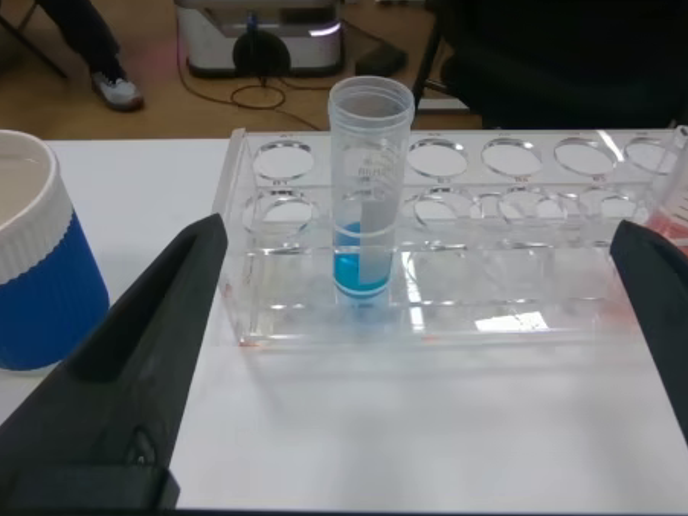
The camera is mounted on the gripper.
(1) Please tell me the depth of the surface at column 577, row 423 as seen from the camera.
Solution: 21.4 cm.
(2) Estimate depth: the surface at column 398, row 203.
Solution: 19.3 cm.
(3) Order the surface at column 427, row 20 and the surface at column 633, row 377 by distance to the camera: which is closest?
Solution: The surface at column 633, row 377.
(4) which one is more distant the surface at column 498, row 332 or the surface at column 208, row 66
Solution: The surface at column 208, row 66.
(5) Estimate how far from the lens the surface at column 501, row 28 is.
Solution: 82.0 cm.
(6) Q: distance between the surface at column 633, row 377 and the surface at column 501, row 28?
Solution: 75.6 cm.
